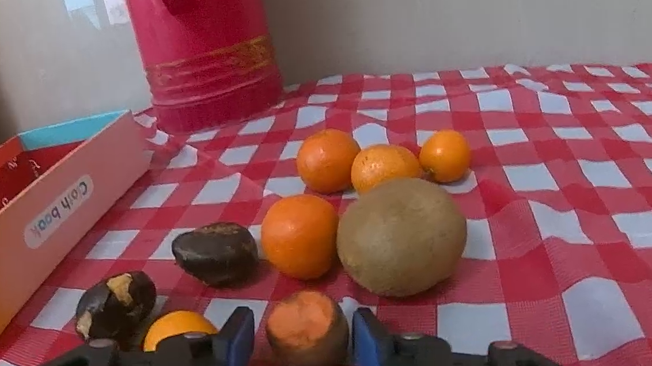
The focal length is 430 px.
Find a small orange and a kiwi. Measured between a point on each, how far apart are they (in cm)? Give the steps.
Small orange: at (300, 226), depth ~ 18.6 cm
Kiwi: at (402, 236), depth ~ 16.4 cm
Difference in the image plane ~ 4.0 cm
Depth difference = 18.6 - 16.4 = 2.2 cm
Distance = sqrt(difference in the image plane**2 + depth difference**2) = sqrt(4.0**2 + 2.2**2) = 4.6 cm
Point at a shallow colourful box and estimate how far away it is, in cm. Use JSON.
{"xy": [2, 226], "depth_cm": 20.8}
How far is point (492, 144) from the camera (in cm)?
28.7
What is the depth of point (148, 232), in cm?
27.3
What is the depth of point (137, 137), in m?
0.34
